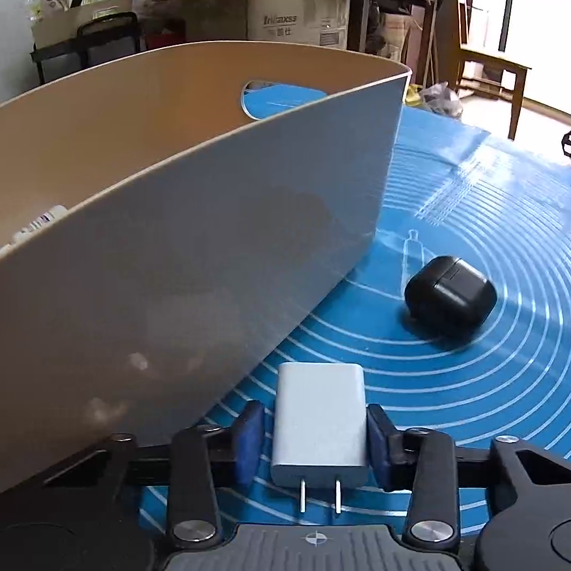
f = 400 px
To grasp the black earbud case, the gripper must open about 4.3 cm.
Looking through the camera, the black earbud case is about 19.1 cm away.
distance from the white plug charger @ (320, 422) to the blue mat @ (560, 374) is roughly 14.3 cm
Of the blue mat and the white plug charger, the one farther from the camera is the blue mat.
